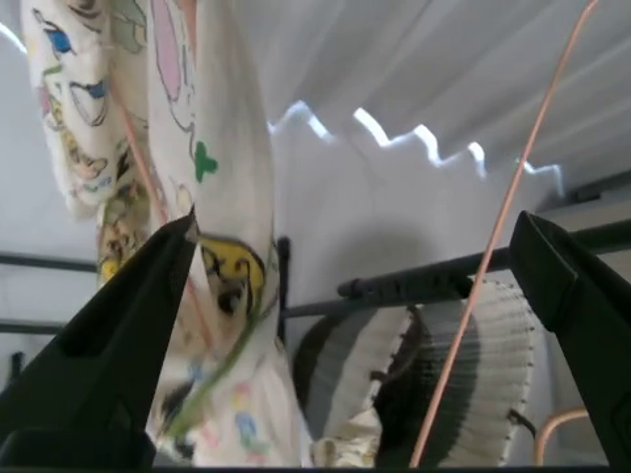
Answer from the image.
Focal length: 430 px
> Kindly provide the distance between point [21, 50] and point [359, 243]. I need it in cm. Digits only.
96.0
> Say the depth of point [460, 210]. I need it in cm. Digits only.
137.7
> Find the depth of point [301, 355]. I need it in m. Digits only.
1.070
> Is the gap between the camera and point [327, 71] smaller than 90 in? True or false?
true
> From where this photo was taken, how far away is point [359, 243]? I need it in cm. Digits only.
122.5
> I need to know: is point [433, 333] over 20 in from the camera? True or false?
true
